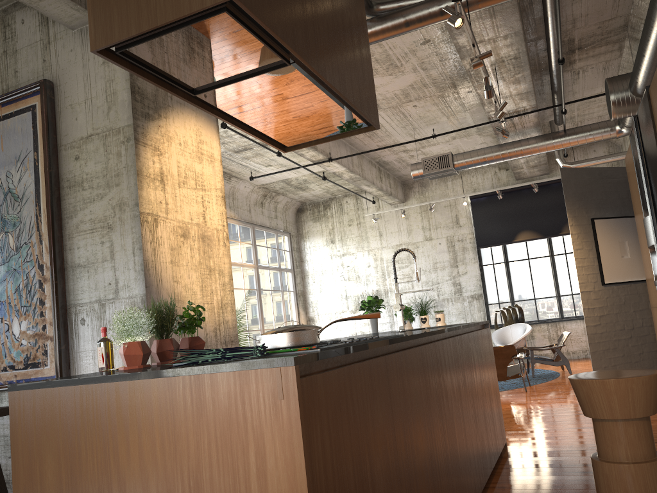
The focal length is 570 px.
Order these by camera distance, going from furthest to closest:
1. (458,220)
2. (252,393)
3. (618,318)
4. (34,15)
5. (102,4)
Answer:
(458,220) > (618,318) > (34,15) > (102,4) > (252,393)

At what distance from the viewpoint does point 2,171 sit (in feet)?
19.9

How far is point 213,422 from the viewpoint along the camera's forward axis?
1.82m

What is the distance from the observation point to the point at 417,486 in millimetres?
2673

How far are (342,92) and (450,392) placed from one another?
197cm

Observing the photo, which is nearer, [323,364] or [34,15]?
[323,364]

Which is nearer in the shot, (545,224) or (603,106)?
(603,106)

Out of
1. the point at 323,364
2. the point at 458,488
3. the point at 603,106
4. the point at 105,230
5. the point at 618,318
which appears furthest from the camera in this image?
the point at 603,106

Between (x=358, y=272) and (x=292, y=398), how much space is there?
48.2 ft

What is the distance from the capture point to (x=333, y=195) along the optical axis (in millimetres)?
16673

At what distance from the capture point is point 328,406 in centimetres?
190

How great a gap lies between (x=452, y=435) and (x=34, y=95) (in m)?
5.34

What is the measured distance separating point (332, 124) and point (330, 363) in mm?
1725

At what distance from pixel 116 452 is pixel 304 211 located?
50.4ft

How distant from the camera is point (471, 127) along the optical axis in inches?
394

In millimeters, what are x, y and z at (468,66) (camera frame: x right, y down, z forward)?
(1889, -2684, 7696)

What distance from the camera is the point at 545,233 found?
14396 millimetres

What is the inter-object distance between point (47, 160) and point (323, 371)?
191 inches

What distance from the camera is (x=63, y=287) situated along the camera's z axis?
5.64 meters

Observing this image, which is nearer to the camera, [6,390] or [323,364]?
[323,364]

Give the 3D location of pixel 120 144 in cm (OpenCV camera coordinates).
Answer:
(-202, -117, 551)

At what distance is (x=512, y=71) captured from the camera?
8.03 m

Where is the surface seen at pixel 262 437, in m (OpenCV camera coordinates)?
(-0.20, 0.53, 1.75)
